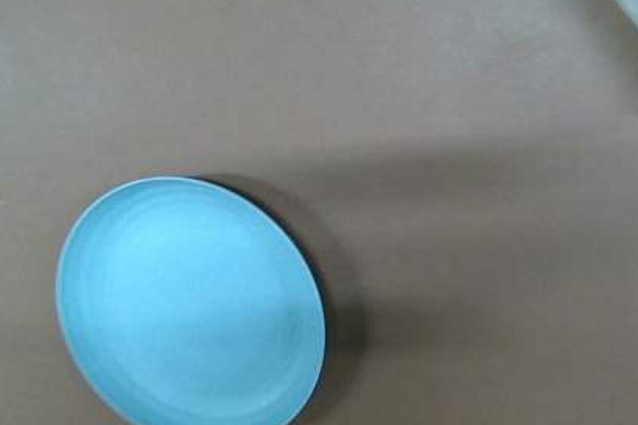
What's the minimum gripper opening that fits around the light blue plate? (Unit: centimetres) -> I'd say 20.1 cm.
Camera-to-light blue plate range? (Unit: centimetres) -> About 43.1 cm.
